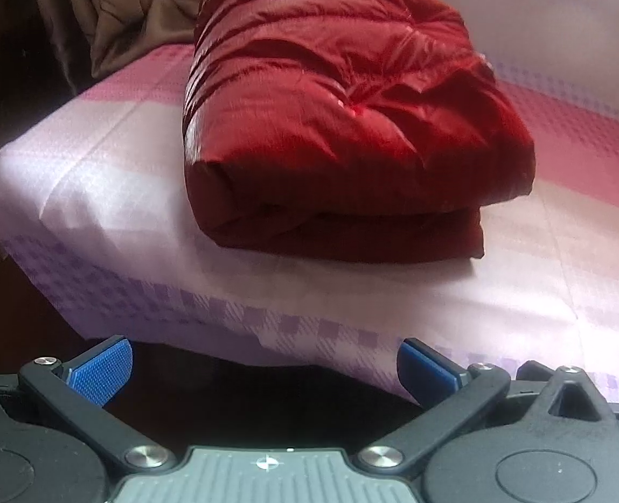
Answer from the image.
Given the bed at (568, 273) and the point at (176, 144), return the one closer to the camera.
the bed at (568, 273)
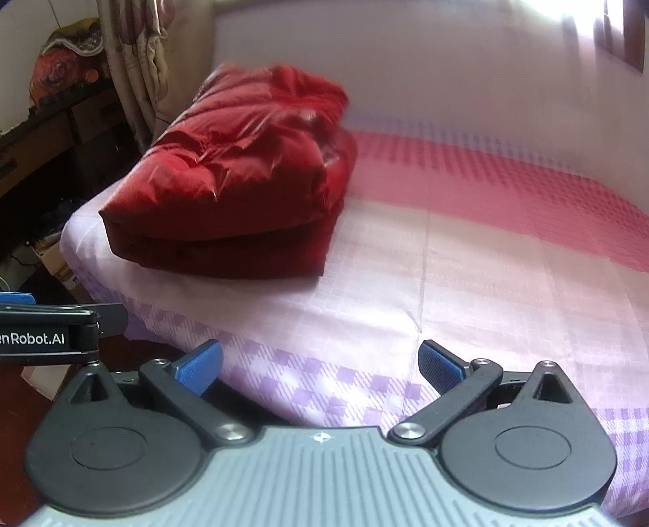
Given the white wall at (446, 73) and the jacket at (243, 178), return the one closer to the camera.
the jacket
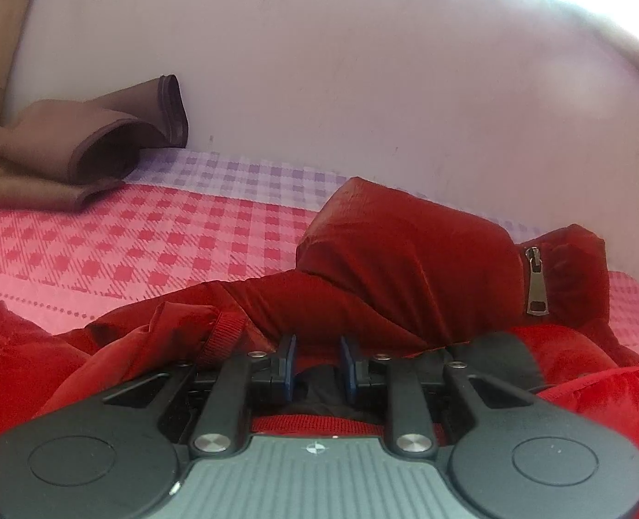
Given the brown folded garment at (88, 148) and the point at (188, 78), return the one closer to the camera.
the brown folded garment at (88, 148)
